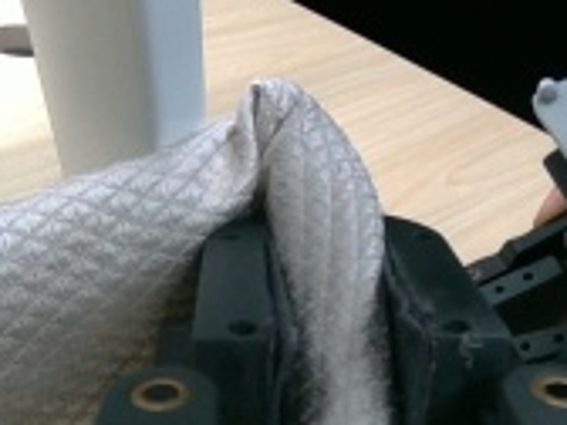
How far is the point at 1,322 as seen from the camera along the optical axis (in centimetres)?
10.9

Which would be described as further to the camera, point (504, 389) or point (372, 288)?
point (372, 288)

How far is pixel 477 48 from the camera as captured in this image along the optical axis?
1235mm

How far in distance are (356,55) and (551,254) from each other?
13.98 inches

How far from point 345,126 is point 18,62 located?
21.1 cm

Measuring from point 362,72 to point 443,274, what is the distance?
0.471 m

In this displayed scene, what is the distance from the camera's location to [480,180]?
45.2 centimetres

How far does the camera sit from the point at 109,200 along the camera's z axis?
4.34 inches

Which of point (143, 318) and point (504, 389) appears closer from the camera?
point (504, 389)

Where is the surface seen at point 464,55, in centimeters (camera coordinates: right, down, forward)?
(30.5, -26.5, 125.4)

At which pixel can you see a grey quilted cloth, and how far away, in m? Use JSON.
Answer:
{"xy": [86, 291], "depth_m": 0.110}

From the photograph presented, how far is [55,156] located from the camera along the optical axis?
14.99 inches

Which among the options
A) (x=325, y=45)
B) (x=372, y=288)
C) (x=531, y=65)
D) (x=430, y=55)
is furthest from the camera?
(x=430, y=55)

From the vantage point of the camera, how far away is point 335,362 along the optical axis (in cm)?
8.9

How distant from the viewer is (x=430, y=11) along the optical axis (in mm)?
1271

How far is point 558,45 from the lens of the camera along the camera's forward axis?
1146 mm

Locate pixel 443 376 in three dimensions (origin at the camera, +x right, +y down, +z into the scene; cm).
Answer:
(1.7, 1.7, 7.7)

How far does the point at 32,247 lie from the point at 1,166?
10.93 inches
